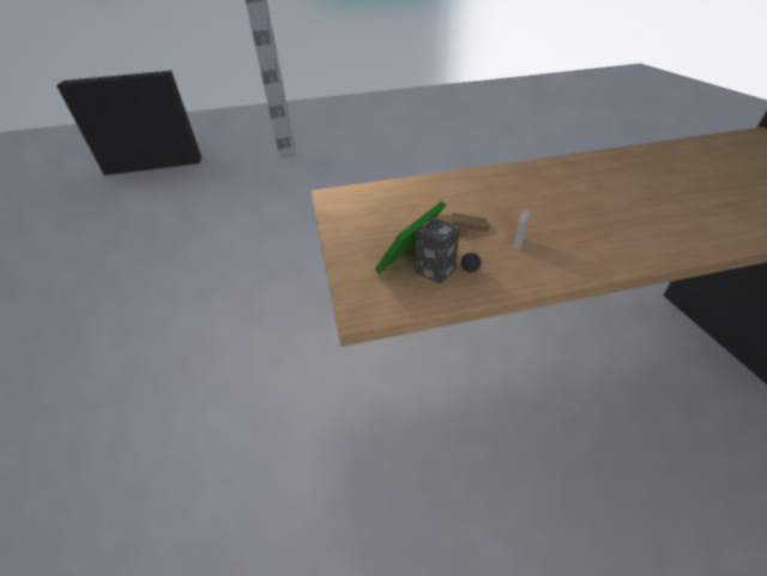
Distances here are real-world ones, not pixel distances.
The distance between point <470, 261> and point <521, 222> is 15 cm.
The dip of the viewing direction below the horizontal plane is 41 degrees.
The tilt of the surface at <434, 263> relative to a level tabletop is 90 degrees.
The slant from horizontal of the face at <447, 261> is 90 degrees.
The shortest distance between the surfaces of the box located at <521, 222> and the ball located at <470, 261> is 11 cm.
